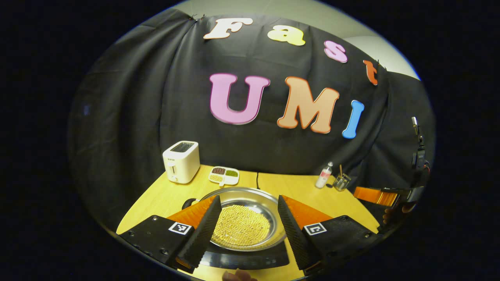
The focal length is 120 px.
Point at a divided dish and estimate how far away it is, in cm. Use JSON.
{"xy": [224, 175], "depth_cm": 62.6}
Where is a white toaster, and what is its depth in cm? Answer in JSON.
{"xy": [181, 160], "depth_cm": 45.2}
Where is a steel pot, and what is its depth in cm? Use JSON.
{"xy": [250, 195], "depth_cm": 40.2}
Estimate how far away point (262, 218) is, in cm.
33.4
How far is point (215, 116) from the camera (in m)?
0.618
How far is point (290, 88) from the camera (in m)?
0.544
